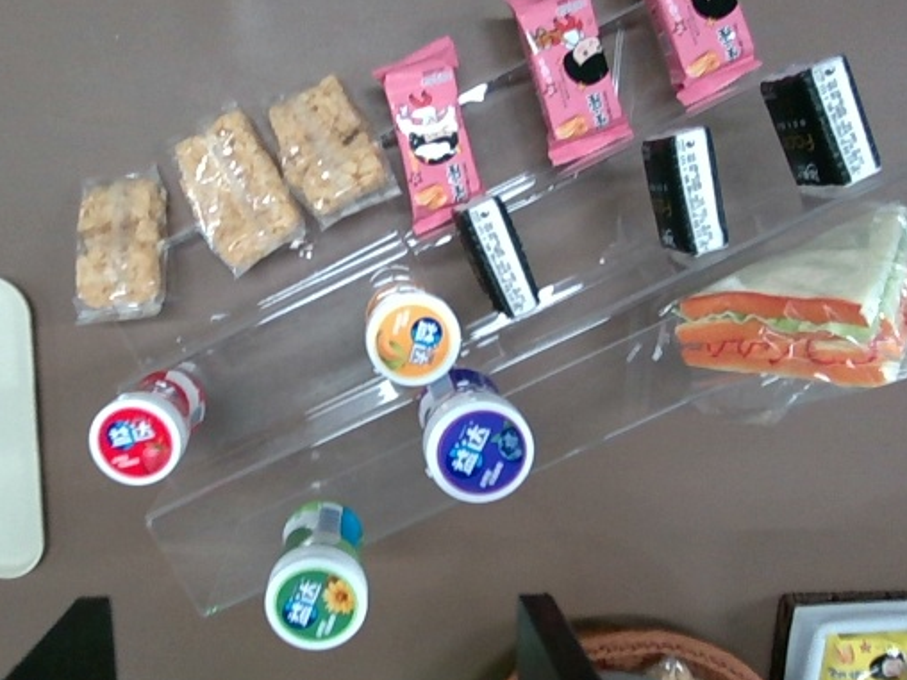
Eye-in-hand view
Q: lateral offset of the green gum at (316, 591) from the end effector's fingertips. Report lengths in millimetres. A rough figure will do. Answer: From here, 17 millimetres left.
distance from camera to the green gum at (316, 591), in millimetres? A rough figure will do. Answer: The green gum at (316, 591) sits about 364 millimetres away.
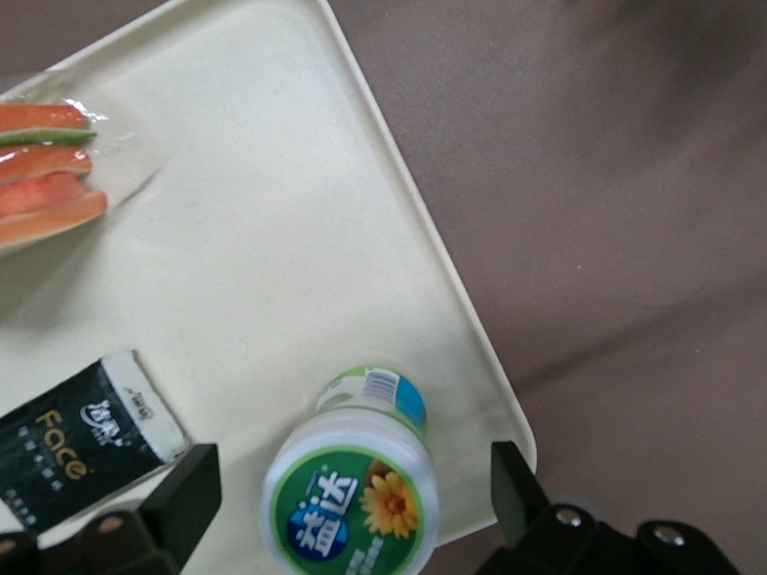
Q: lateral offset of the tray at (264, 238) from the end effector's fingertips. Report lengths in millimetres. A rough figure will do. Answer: From here, 47 millimetres left.
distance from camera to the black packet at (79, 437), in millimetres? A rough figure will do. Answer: The black packet at (79, 437) sits about 193 millimetres away.
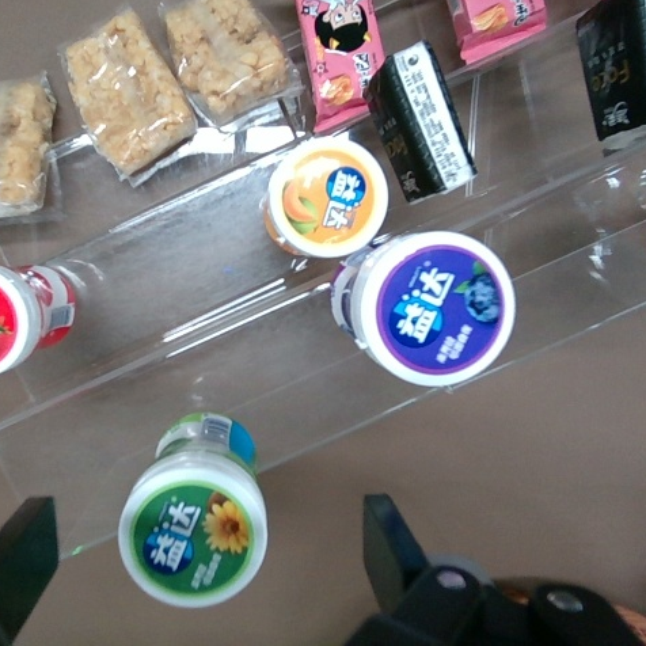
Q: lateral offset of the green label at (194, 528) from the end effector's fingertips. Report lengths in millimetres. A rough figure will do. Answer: From here, 10 millimetres left.
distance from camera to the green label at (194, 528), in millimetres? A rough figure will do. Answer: The green label at (194, 528) sits about 189 millimetres away.
